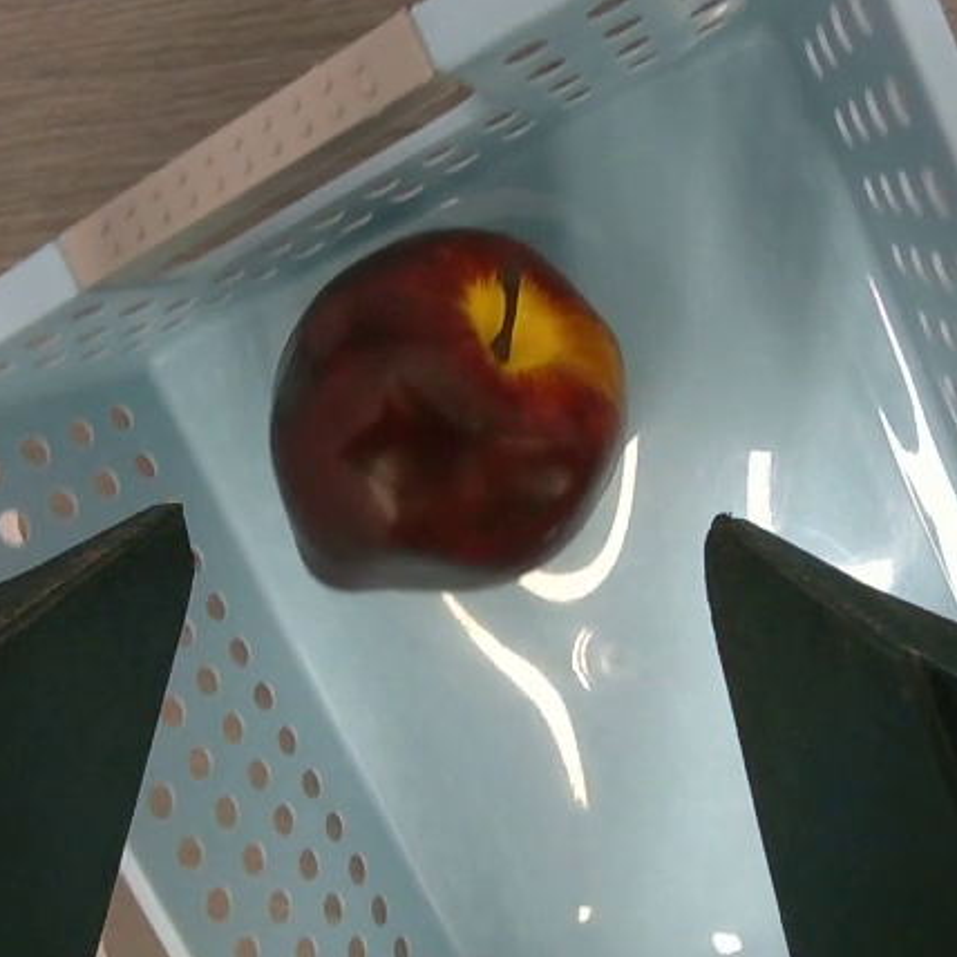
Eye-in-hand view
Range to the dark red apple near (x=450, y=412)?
The camera is 167 mm from the dark red apple near (x=450, y=412).

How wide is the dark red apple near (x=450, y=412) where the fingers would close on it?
The dark red apple near (x=450, y=412): about 73 mm.

